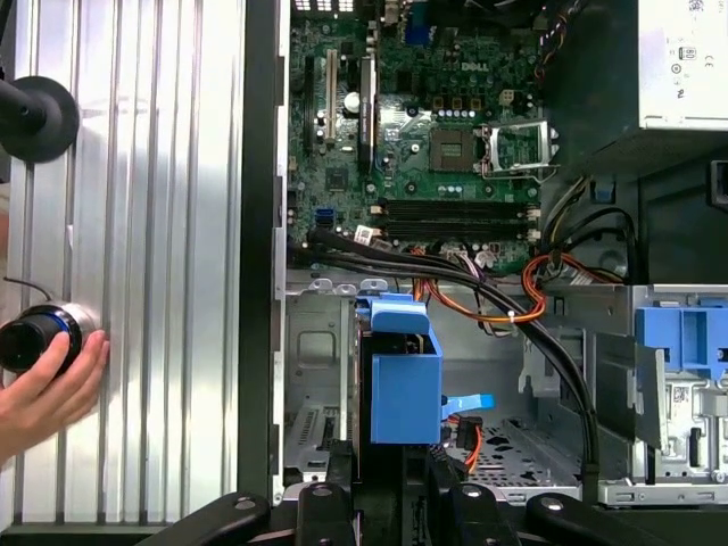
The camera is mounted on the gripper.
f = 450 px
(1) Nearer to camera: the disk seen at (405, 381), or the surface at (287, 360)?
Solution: disk seen at (405, 381)
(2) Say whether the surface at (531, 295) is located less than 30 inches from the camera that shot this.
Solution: yep
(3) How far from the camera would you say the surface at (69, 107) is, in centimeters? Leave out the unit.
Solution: 43.4
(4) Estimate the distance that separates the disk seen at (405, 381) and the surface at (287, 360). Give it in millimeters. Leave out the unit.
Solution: 328
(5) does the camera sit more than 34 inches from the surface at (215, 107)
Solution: nope
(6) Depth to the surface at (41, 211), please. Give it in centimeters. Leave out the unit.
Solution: 43.7
